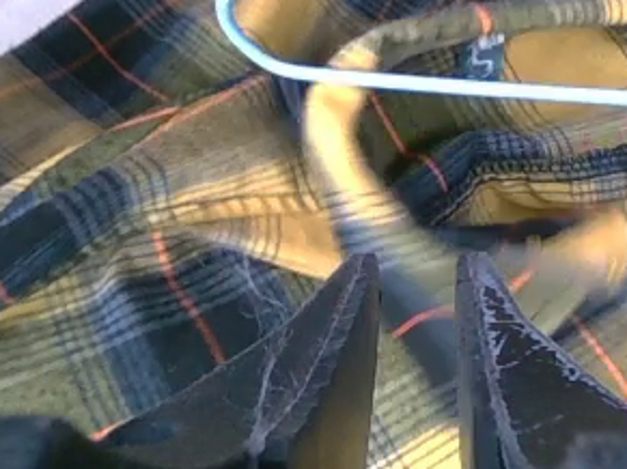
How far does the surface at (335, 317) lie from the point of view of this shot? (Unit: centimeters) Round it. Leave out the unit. 11
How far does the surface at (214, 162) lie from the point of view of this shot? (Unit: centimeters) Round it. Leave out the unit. 23
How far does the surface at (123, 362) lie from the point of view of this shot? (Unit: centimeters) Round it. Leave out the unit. 24
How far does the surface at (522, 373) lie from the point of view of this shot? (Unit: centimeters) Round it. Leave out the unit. 9
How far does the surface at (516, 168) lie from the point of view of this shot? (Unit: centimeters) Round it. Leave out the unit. 26
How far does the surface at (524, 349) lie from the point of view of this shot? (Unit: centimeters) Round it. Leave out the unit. 10
